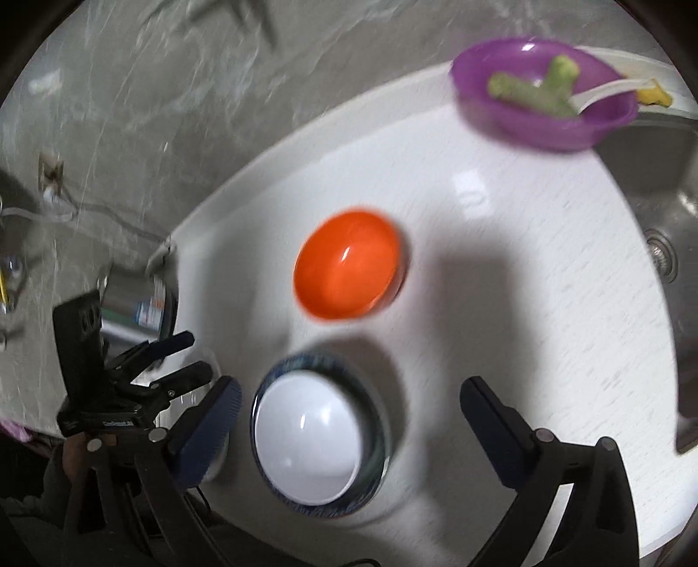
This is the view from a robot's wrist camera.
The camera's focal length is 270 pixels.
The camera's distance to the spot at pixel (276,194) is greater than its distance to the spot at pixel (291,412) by 0.214 meters.
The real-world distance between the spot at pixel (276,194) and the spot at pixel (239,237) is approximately 0.101 meters.
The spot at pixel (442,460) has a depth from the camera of 0.164 meters.
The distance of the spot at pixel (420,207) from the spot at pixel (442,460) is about 0.233 meters.
